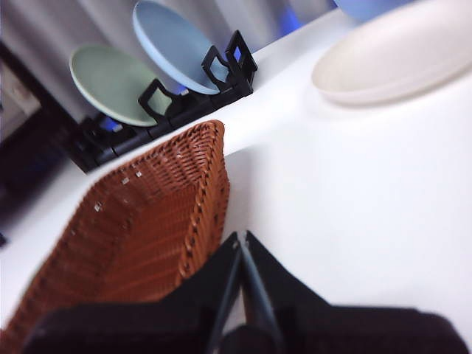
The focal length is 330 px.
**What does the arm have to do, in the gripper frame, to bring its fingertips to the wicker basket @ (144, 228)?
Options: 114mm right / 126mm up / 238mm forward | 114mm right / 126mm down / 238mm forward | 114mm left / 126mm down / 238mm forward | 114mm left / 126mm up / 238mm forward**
114mm left / 126mm down / 238mm forward

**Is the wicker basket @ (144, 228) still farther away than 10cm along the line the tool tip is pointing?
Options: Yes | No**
Yes

